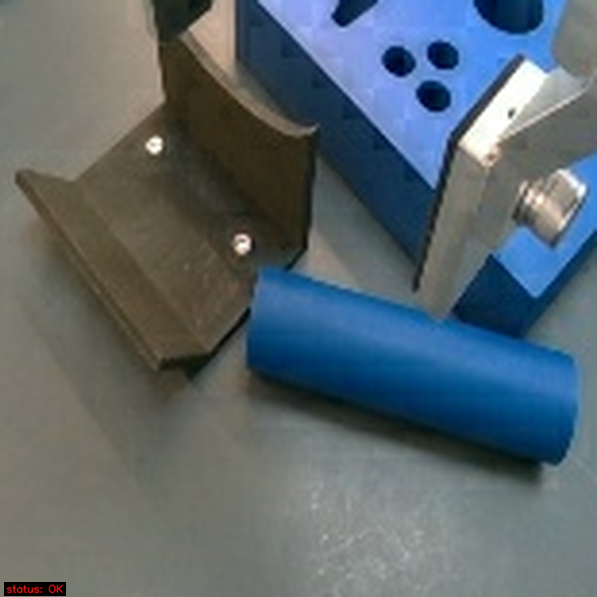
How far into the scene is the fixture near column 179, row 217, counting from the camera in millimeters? About 337mm.
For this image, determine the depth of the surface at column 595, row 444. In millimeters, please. About 308mm.
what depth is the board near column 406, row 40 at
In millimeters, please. About 346mm.
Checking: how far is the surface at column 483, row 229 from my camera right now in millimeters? About 119mm.
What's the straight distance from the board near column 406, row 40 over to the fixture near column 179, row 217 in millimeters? About 152mm.
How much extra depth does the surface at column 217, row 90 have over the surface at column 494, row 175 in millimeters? About 208mm.
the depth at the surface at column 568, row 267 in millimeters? About 307mm.
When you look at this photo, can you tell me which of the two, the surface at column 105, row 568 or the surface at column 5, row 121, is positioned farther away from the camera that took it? The surface at column 5, row 121.
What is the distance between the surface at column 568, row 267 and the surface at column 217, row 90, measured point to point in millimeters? About 193mm.
